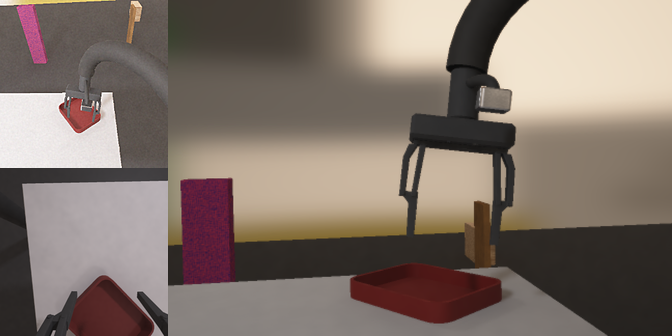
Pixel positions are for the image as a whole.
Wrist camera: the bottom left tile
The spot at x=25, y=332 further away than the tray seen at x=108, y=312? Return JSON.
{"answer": true}
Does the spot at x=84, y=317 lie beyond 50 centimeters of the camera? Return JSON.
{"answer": false}
